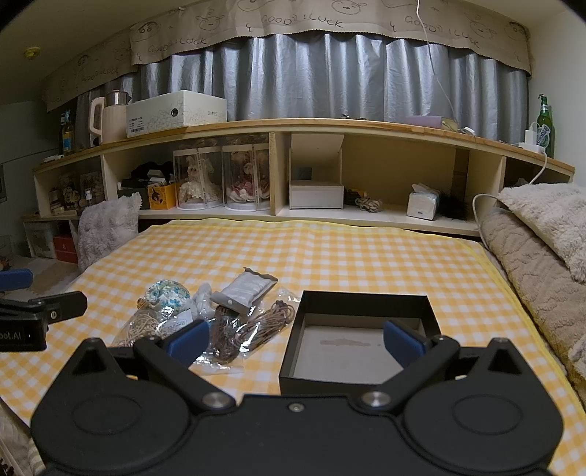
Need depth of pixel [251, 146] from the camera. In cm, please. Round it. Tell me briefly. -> Somewhere near 77 cm.
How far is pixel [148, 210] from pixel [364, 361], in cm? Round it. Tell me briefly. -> approx 92 cm
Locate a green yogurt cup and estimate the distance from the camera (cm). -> I'd need a view that shows the green yogurt cup, and this one doesn't.
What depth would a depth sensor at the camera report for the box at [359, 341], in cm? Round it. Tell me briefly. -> Approximately 40 cm.
